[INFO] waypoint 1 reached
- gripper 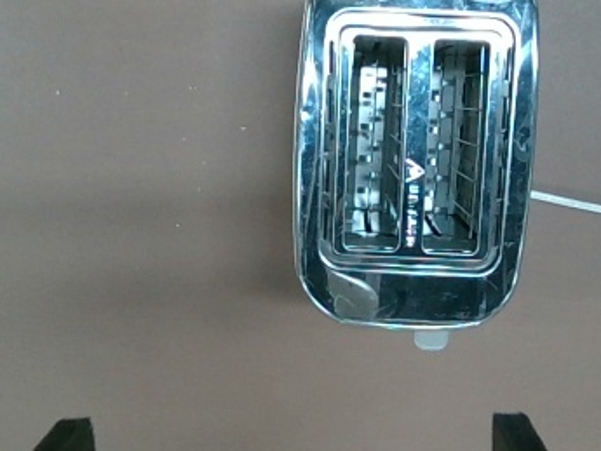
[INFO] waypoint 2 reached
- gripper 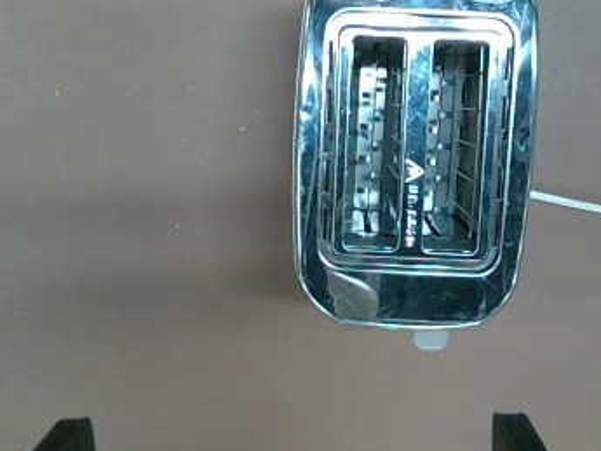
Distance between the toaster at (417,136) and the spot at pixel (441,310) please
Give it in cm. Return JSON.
{"value_cm": 11.6}
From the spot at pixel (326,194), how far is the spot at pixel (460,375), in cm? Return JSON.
{"value_cm": 29.3}
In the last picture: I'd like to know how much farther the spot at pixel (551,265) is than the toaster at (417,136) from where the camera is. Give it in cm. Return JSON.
{"value_cm": 19.4}
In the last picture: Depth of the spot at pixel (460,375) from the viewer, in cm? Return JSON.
{"value_cm": 64.2}
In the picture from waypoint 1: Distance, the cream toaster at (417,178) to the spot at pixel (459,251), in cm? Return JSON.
{"value_cm": 5.9}
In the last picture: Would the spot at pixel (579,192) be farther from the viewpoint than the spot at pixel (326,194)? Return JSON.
{"value": true}
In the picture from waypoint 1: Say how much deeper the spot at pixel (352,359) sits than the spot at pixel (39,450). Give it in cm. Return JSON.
{"value_cm": 50.3}
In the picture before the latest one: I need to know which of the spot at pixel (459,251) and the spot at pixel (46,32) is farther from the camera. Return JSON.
{"value": "spot at pixel (46,32)"}
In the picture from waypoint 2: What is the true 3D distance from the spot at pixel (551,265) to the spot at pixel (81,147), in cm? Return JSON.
{"value_cm": 44.8}
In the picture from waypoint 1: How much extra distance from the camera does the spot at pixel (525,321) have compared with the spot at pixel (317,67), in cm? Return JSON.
{"value_cm": 20.5}
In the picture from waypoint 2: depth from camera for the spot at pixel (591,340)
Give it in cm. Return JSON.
{"value_cm": 62.7}
